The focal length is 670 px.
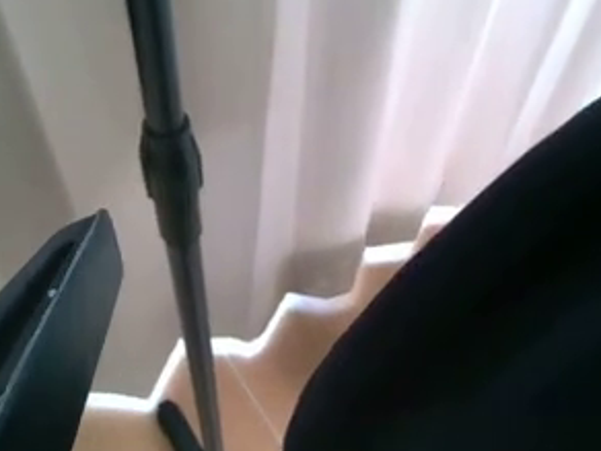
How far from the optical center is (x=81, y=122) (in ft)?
2.169

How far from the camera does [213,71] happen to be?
2.251ft

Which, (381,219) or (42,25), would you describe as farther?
(381,219)

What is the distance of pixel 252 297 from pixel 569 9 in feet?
1.928

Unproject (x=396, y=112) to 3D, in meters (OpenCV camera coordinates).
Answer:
(0.122, -0.144, 0.852)

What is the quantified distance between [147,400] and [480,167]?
0.682m

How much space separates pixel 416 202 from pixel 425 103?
0.621 feet

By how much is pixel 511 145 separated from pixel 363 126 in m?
0.296

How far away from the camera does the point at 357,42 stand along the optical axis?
2.413 feet

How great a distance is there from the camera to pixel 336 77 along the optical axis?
761 millimetres

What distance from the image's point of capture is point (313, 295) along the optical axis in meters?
1.066

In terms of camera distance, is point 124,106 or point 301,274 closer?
point 124,106

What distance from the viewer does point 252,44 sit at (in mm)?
694

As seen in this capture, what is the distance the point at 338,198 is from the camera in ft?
2.980

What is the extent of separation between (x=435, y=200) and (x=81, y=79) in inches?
22.61

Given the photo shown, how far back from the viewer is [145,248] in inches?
32.61

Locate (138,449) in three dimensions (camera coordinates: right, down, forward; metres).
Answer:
(-0.273, 0.379, 1.109)

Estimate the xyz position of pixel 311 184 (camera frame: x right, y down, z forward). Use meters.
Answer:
(0.015, -0.053, 0.870)

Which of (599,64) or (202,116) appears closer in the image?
(202,116)

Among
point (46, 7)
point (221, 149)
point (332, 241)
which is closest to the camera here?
point (46, 7)

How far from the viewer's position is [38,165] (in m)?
0.680

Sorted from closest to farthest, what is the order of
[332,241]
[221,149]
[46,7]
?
[46,7] → [221,149] → [332,241]

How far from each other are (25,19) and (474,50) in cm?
50.6
